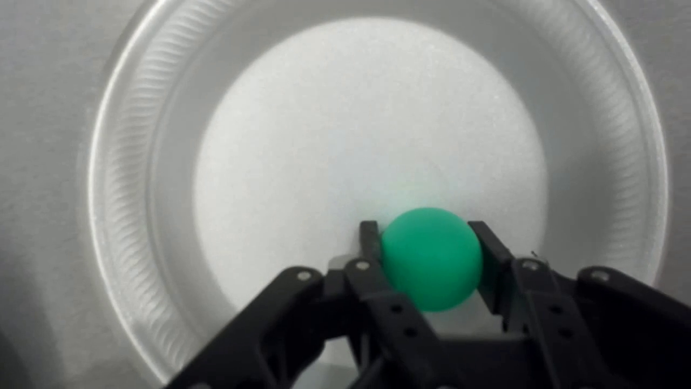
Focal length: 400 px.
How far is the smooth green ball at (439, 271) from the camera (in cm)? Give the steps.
Real span ~ 3.8 cm
Edges: (407, 211), (458, 305)
Apparent span = sqrt((458 - 407)**2 + (305 - 211)**2) = 107 px
Distance from the camera = focal length * real span / apparent span = 400 * 3.8 / 107 = 14.2 cm
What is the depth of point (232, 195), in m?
0.175
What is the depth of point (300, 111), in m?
0.172
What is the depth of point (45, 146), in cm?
17.9
